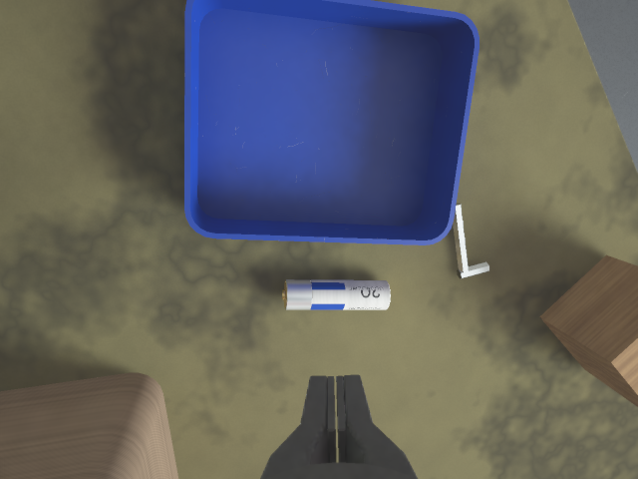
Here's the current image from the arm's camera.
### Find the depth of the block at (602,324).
8.4 inches

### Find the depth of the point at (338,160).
7.9 inches

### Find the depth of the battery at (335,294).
8.1 inches

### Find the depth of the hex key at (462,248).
8.7 inches

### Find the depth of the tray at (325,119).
7.7 inches

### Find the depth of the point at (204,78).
7.2 inches

